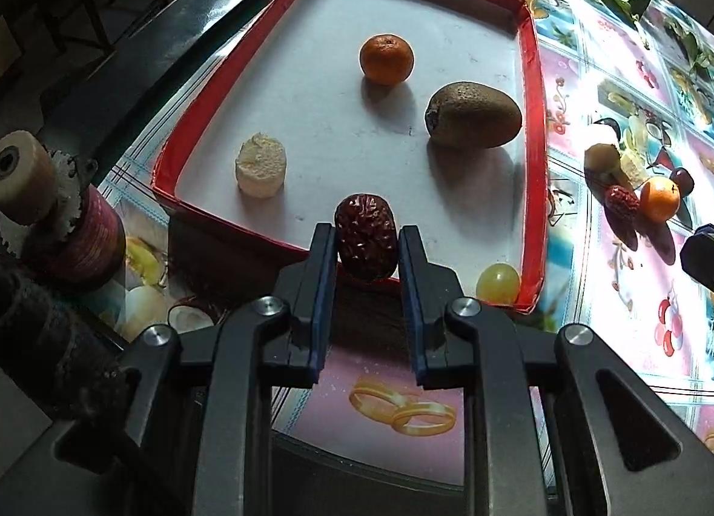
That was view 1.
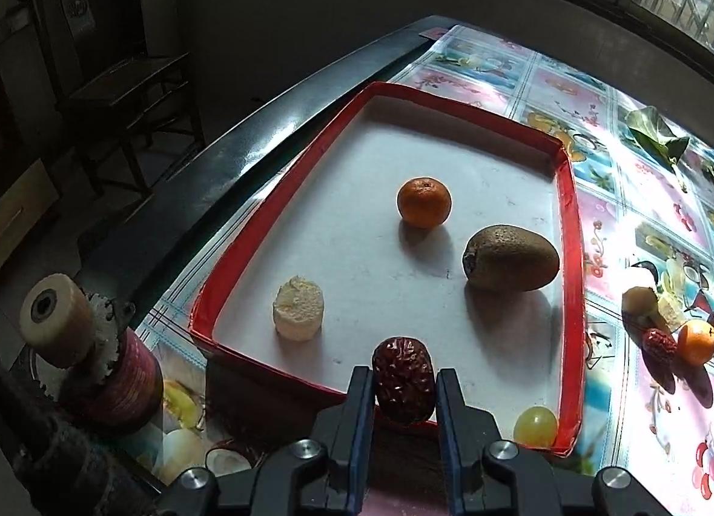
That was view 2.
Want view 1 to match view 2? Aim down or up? up
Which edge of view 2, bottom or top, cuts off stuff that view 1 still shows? bottom
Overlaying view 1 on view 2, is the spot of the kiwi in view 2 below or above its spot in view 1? below
